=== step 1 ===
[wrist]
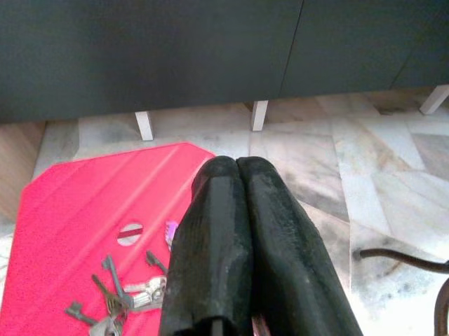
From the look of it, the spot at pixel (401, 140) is 1.072 metres from the camera.
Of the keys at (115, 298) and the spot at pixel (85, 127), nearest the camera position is the keys at (115, 298).
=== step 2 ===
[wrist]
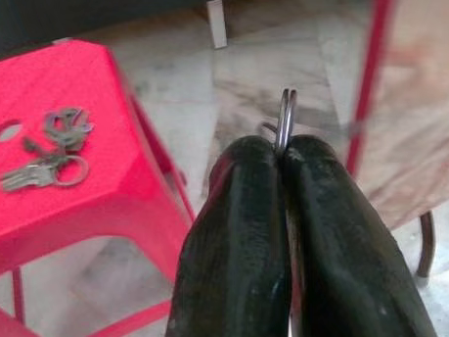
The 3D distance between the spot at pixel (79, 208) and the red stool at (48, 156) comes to 0.075 metres.
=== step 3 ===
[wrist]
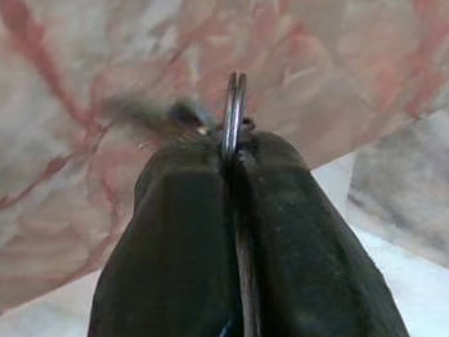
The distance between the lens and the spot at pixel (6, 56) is 0.288 metres.
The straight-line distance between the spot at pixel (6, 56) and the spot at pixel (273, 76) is 0.215 metres.
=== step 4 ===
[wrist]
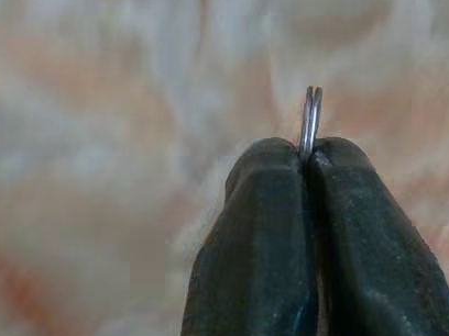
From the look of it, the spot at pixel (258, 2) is 0.182 metres from the camera.
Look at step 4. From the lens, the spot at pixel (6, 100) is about 0.164 metres away.
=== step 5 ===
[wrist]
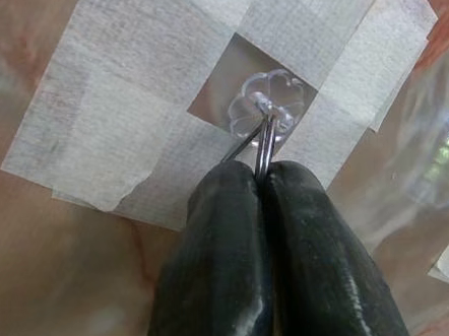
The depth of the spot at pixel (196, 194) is 0.096 metres.
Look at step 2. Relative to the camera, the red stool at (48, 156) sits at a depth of 0.437 metres.
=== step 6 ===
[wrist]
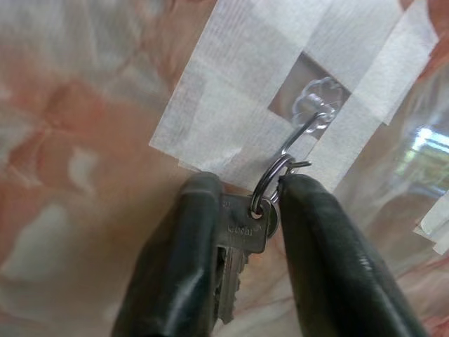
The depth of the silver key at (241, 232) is 0.114 metres.
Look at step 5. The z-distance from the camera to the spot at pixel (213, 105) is 0.103 metres.
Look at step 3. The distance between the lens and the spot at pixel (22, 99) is 0.317 metres.
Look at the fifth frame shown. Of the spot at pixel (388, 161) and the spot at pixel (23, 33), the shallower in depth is the spot at pixel (23, 33).
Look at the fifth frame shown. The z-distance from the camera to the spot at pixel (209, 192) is 0.091 metres.
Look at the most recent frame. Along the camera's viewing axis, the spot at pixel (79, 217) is 0.094 metres out.
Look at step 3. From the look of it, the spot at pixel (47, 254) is 0.471 metres from the camera.
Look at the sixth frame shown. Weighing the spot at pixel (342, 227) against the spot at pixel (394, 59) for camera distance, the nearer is the spot at pixel (342, 227).
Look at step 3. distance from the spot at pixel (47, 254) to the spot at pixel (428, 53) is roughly 0.416 metres
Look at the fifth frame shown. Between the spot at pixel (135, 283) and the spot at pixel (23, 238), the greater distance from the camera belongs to the spot at pixel (135, 283).
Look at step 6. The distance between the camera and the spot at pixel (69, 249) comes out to 0.099 metres.
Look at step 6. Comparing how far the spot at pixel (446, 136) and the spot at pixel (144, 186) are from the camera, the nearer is the spot at pixel (144, 186).
